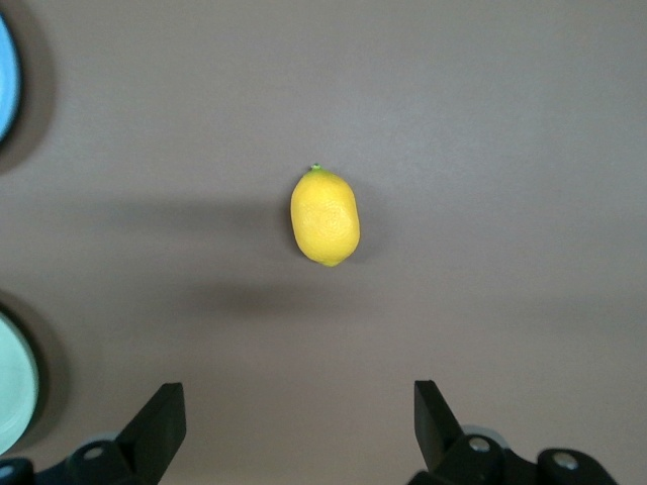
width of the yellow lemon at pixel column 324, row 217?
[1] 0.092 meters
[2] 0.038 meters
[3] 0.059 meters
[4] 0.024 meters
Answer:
[3] 0.059 meters
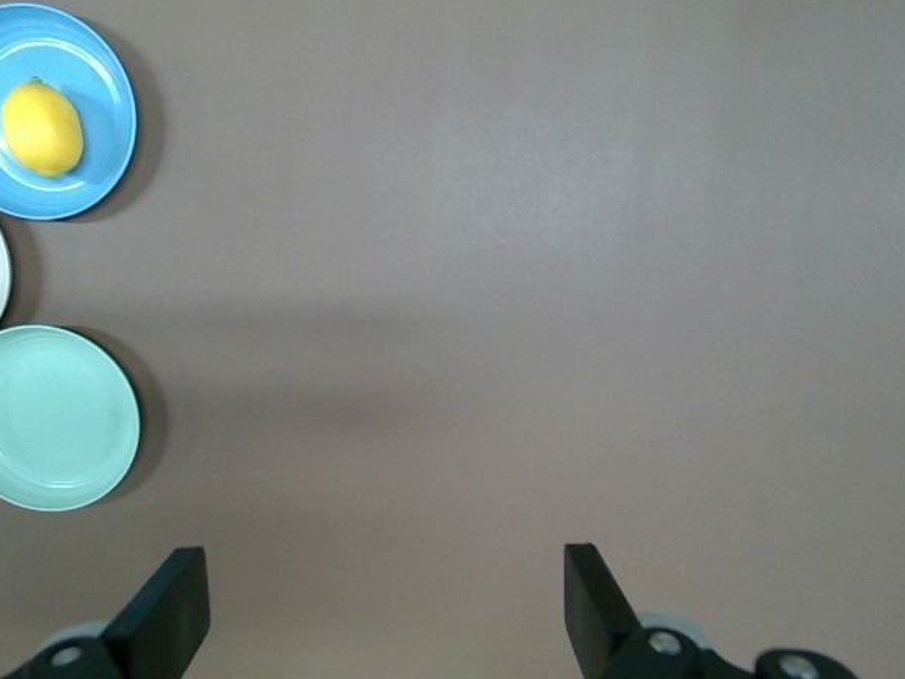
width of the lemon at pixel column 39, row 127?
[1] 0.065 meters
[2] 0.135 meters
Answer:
[1] 0.065 meters
